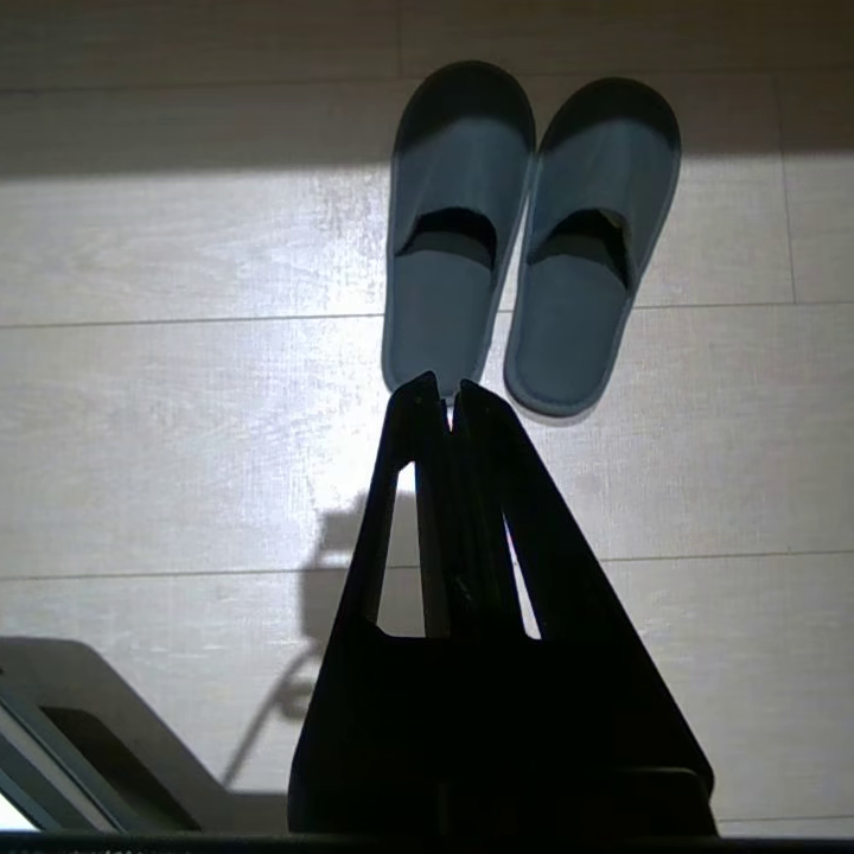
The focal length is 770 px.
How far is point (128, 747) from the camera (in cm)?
57.4
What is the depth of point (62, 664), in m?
0.580
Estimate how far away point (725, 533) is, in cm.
59.0
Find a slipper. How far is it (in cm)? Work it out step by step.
Location: (609, 155)
Endpoints: (539, 412), (631, 81)
Size in pixels = √((631 − 539)² + (412 − 81)²) = 344 px
Actual size ≈ 26.8 cm
Distance = focal length × actual size ÷ size in pixels = 770 × 26.8 ÷ 344 = 60.0 cm
